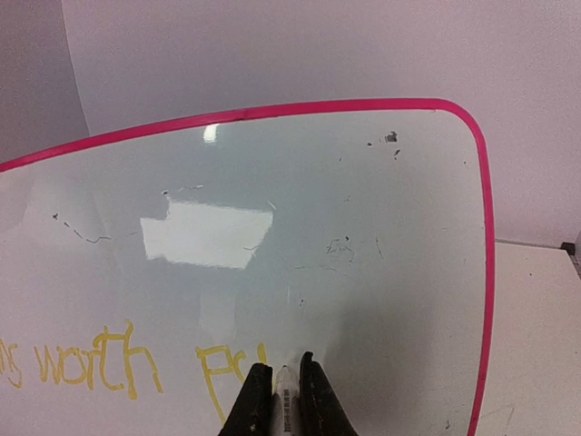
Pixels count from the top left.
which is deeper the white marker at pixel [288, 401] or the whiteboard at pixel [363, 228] The whiteboard
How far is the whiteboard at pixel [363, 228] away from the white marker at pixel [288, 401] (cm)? About 8.6 cm
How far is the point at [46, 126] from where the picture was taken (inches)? About 25.2 in
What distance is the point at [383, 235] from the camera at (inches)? About 5.5 in
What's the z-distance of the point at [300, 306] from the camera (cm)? About 14.0 cm
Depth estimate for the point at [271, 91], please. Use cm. About 50.8 cm
